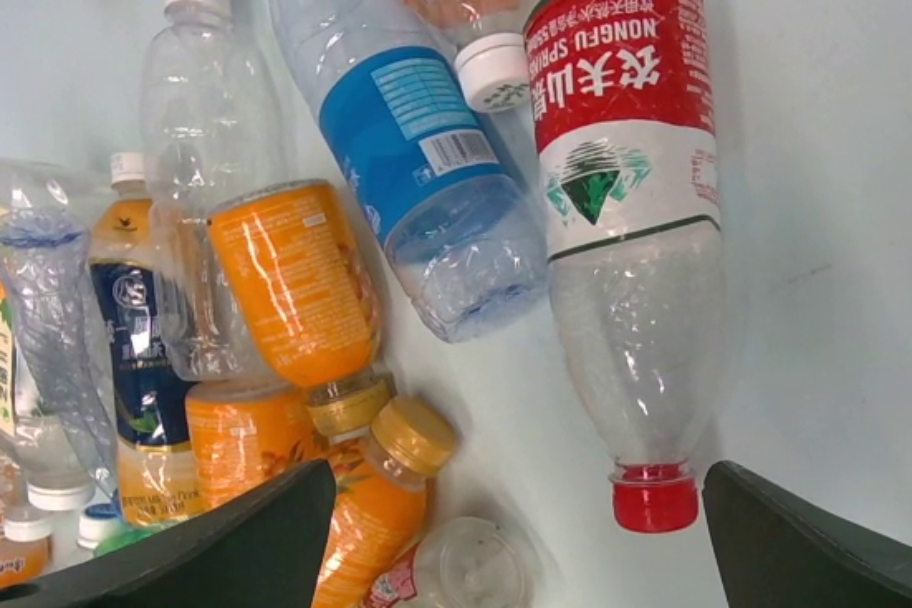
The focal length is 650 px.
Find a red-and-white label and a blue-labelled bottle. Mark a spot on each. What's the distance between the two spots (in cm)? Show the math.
Red-and-white label: at (619, 75), depth ≈ 20.0 cm
Blue-labelled bottle: at (454, 224), depth ≈ 24.4 cm
Difference across the image ≈ 6.6 cm
Depth difference = 24.4 − 20.0 = 4.4 cm
Total distance = √(difference across the image² + depth difference²) = √(6.6² + 4.4²) = 7.9 cm
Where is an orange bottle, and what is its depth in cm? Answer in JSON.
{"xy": [384, 469], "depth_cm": 30.0}
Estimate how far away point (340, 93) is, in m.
0.255
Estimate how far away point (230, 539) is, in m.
0.098
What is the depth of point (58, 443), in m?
0.411
